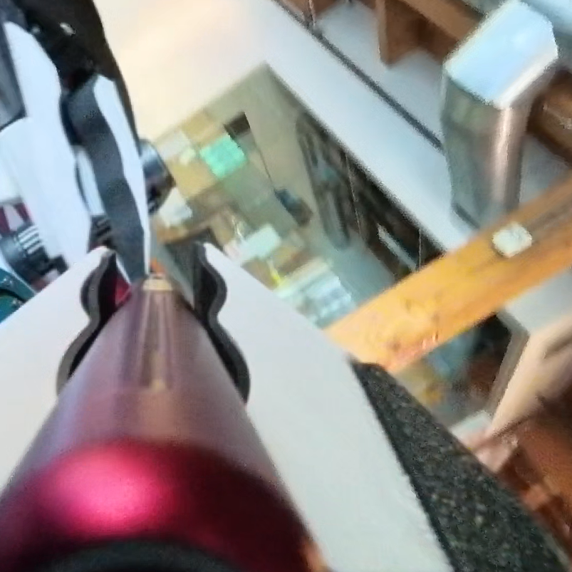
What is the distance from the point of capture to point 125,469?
41 millimetres

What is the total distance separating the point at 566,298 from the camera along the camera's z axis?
172.69 inches

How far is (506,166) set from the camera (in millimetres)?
3646

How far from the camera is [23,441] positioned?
7.3 cm

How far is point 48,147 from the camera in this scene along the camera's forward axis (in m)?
0.199

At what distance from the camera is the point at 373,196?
5242mm
